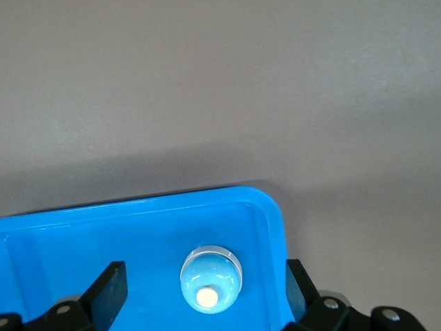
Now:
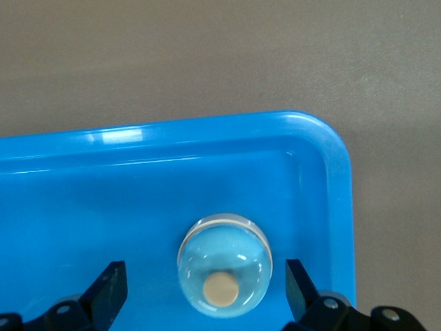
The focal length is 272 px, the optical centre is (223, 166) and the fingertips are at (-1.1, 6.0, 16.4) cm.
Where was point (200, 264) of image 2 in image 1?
[194, 281]
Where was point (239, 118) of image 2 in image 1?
[211, 192]
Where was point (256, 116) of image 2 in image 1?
[222, 190]
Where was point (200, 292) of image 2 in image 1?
[195, 298]
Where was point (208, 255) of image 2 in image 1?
[199, 275]
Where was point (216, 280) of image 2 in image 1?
[204, 291]
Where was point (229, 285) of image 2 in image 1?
[213, 293]
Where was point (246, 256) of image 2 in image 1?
[222, 275]
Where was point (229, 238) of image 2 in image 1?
[212, 264]
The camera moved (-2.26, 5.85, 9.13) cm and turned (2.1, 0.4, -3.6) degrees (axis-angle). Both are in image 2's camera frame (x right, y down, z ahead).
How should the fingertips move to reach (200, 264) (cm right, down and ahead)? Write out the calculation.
Match in image 1: (194, 281)
Lens distortion: small
With the camera's turn undone = (194, 281) rotated by (-2.1, -0.4, 3.6) degrees = (184, 291)
Shift in y = 291 - 264 = 27 px
Pixels from centre = 291 - 166 = 125 px
Depth = (focal length · move down - pixels from centre · move ahead) / shift = (272 · 5.85 - 125 · 9.13) / 27 = (1591.2 - 1141.25) / 27 = 449.95 / 27 = 16.7 cm
Right of the camera = (x - centre x) · depth / focal length = (200 - 223) · 16.7 / 272 = -1.4 cm
Down from the camera = (y - centre y) · depth / focal length = (264 - 166) · 16.7 / 272 = 6.0 cm
Offset = (right, down, depth) - fingertips = (-1.4, 6.0, 16.7) - (-1.1, 6.0, 16.4) = (-0.3, 0.0, 0.3) cm
If I closed now, would that point be between the fingertips? yes
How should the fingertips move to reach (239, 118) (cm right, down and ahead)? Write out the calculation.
Match in image 1: (211, 192)
Lens distortion: small
With the camera's turn undone = (211, 192) rotated by (-2.1, -0.4, 3.6) degrees = (207, 201)
Shift in y = 201 - 118 = 83 px
Pixels from centre = 201 - 166 = 35 px
Depth = (focal length · move down - pixels from centre · move ahead) / shift = (272 · 5.85 - 35 · 9.13) / 83 = (1591.2 - 319.55) / 83 = 1271.65 / 83 = 15.3 cm
Right of the camera = (x - centre x) · depth / focal length = (239 - 223) · 15.3 / 272 = 0.9 cm
Down from the camera = (y - centre y) · depth / focal length = (118 - 166) · 15.3 / 272 = -2.7 cm
Offset = (right, down, depth) - fingertips = (0.9, -2.7, 15.3) - (-1.1, 6.0, 16.4) = (2.0, -8.7, -1.1) cm
If I closed now, would that point be between the fingertips? no
